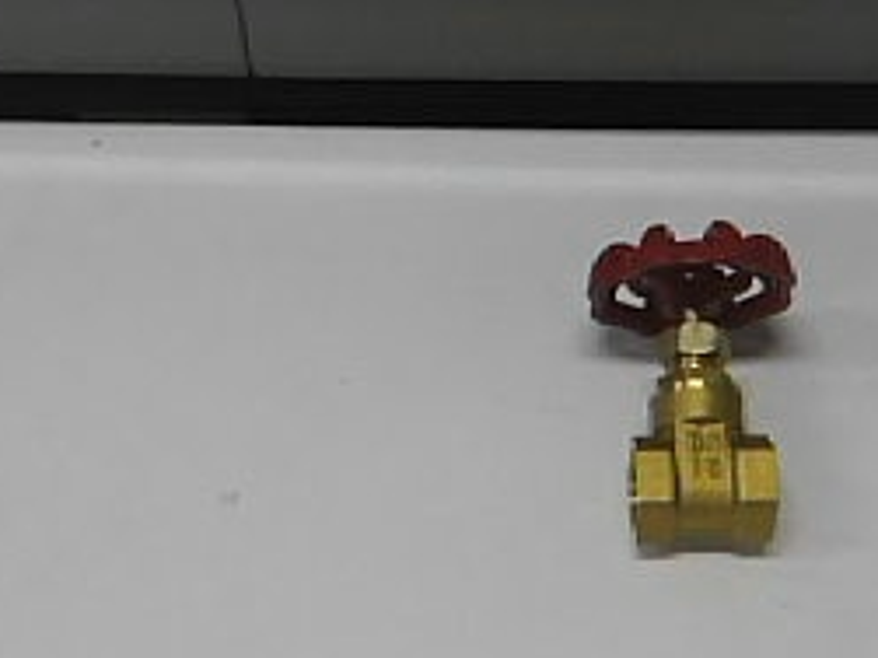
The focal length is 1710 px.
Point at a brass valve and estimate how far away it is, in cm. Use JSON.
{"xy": [701, 474], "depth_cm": 40.7}
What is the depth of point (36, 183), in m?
0.463
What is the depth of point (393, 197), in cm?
46.9
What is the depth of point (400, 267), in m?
0.458
